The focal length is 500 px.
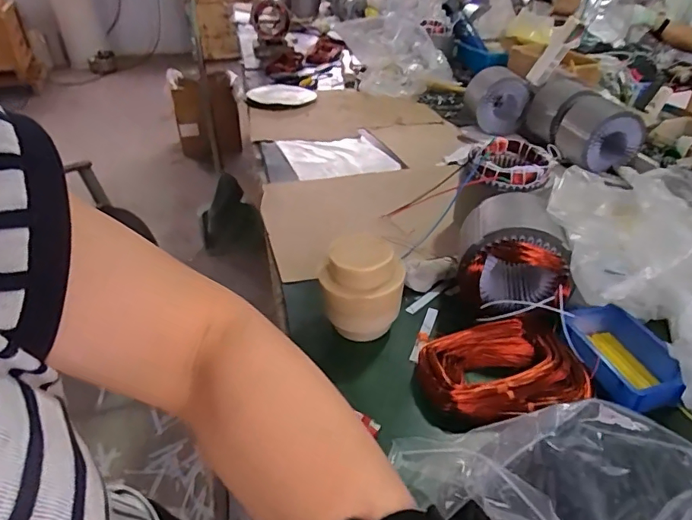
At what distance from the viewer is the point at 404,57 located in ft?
6.214

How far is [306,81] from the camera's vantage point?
5.980ft

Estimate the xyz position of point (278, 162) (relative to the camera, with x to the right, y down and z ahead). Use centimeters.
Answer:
(-16.5, -24.0, 122.7)

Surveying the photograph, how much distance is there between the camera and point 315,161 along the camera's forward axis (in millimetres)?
1237

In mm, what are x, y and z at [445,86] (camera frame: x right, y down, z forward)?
(354, -616, 1748)

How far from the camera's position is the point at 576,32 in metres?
1.303

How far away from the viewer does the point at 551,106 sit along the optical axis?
130.2cm

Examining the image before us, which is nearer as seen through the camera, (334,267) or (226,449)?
(226,449)

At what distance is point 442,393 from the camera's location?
1.916ft

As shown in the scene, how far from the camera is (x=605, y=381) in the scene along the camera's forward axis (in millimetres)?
593

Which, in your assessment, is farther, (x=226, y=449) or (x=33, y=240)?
(x=226, y=449)

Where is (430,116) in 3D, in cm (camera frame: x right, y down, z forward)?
(26.7, -45.5, 156.0)

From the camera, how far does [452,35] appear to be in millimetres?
1952

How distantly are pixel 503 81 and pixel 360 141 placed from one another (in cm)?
44.2

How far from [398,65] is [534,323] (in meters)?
1.373

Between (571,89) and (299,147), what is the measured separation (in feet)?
2.405

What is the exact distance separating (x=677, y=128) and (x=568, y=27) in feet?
1.470

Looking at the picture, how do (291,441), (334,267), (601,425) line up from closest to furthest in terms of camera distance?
(291,441)
(601,425)
(334,267)

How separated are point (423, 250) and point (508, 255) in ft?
0.972

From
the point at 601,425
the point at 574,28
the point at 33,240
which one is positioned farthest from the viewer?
the point at 574,28

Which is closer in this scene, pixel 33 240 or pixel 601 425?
pixel 33 240

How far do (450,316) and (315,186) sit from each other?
522mm

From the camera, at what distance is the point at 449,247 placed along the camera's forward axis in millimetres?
962
